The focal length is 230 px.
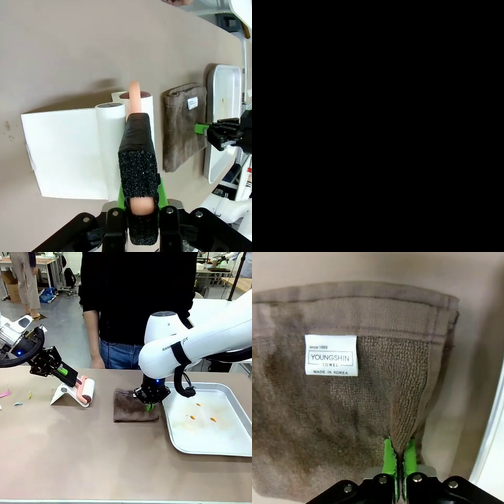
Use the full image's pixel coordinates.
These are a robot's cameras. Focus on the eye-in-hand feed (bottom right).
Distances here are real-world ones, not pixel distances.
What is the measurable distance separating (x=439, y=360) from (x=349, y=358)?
0.155 ft

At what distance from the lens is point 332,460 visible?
152mm

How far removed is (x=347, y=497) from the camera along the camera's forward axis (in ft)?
0.278

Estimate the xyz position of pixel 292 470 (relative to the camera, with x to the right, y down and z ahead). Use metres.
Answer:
(-0.066, 0.069, 0.158)

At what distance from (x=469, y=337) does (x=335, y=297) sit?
82mm

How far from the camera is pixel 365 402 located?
0.439ft

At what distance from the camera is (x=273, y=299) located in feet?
0.396

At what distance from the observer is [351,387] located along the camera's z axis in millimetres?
130

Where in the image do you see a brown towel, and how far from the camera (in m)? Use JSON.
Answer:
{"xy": [303, 419], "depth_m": 0.142}

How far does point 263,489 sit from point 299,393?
0.348 ft

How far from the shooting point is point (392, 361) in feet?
0.390

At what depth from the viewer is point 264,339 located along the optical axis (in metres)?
0.123

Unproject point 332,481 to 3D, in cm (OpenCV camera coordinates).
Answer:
(-3.5, 7.6, 15.9)

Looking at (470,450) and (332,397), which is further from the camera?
(470,450)

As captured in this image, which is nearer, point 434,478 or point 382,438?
point 434,478

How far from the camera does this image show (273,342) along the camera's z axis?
0.406ft

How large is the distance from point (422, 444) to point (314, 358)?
3.75 inches
